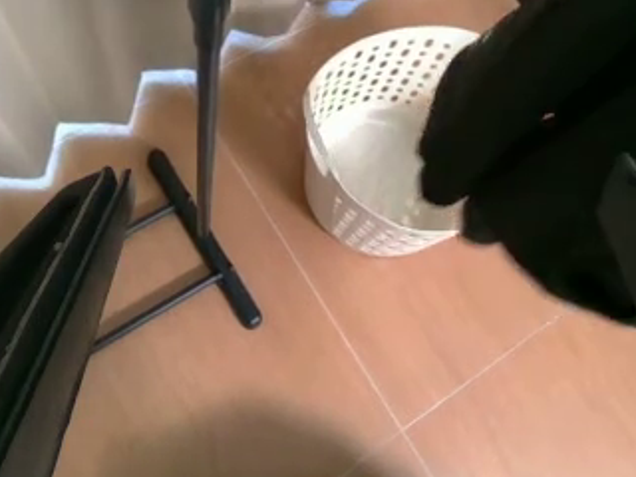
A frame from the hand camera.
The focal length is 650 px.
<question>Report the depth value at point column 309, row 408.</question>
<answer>Somewhere near 1.23 m.</answer>
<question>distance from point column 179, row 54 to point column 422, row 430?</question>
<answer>Approximately 0.85 m.</answer>
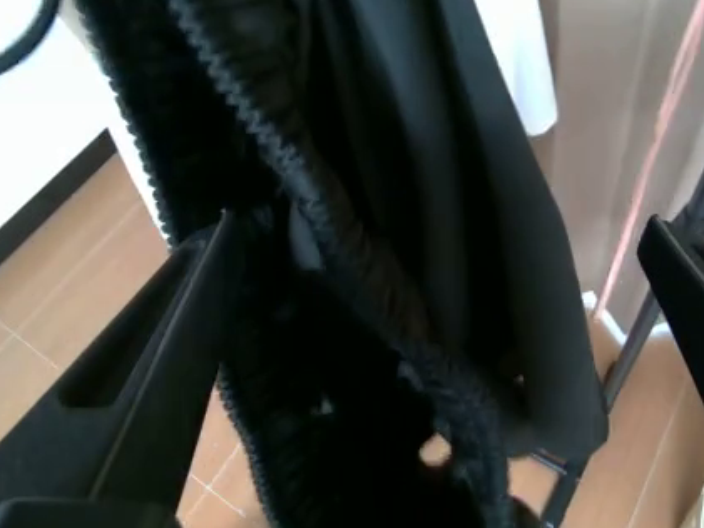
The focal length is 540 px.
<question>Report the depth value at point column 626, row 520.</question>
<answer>Somewhere near 1.05 m.</answer>
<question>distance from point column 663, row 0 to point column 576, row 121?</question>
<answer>Approximately 0.21 m.</answer>
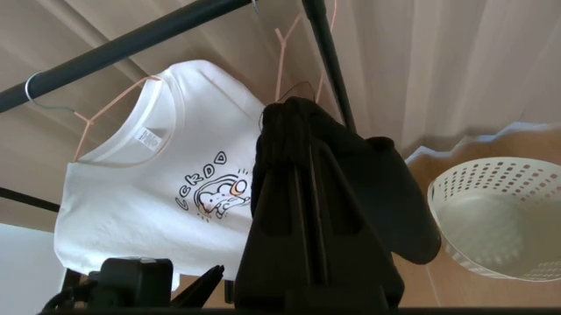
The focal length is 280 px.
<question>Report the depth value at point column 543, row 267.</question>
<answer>Somewhere near 0.93 m.</answer>
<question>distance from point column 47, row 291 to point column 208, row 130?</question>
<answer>Approximately 1.63 m.</answer>
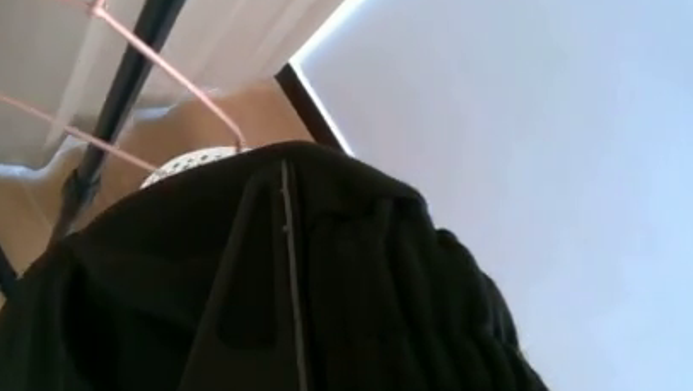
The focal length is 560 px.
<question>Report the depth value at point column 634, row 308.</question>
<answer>Somewhere near 1.32 m.</answer>
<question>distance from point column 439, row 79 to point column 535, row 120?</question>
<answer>Approximately 0.24 m.</answer>
